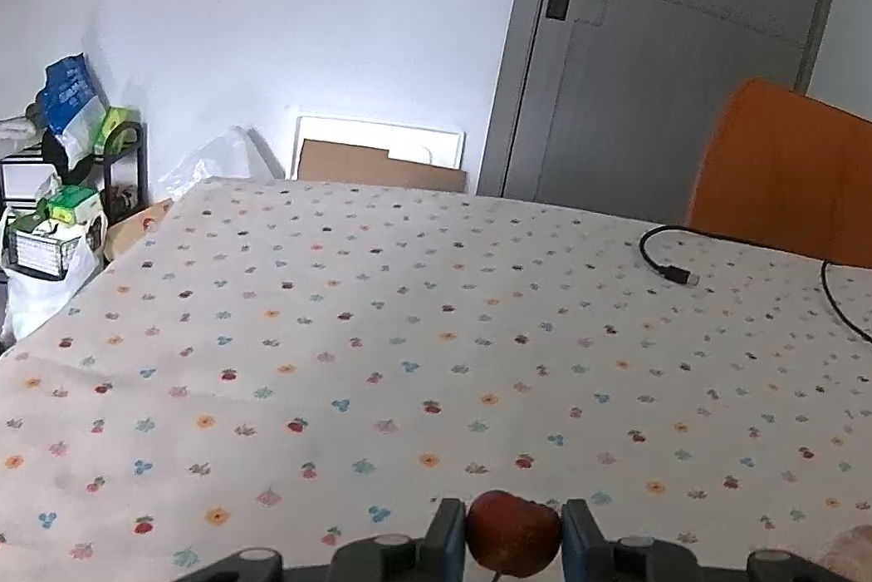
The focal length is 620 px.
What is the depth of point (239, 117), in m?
1.477
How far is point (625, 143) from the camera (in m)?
1.620
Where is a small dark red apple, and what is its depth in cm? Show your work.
Position in the image: (511, 534)
Edge pixels: (502, 491), (527, 577)
Apparent size = sqrt((527 - 502)^2 + (577 - 491)^2) = 90 px
Physical size: about 2.1 cm
Distance from the camera = focal length * physical size / apparent size = 620 * 2.1 / 90 = 14.5 cm
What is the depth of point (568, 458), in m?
0.244
